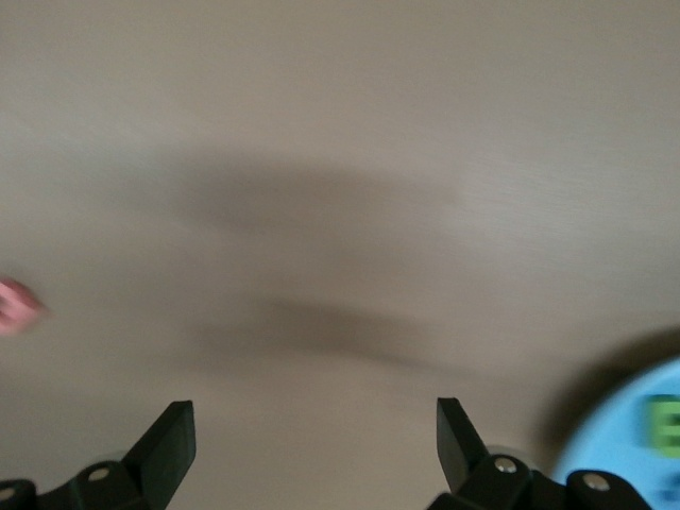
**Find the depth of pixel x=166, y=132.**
It's roughly 23.2 centimeters from the lens.

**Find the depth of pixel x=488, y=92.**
It's roughly 21.1 centimeters from the lens.

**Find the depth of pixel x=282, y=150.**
It's roughly 22.6 centimeters from the lens.

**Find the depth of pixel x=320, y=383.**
It's roughly 24.1 centimeters from the lens.

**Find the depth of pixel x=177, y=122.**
It's roughly 23.0 centimeters from the lens.

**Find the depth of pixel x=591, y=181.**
It's roughly 21.1 centimeters from the lens.

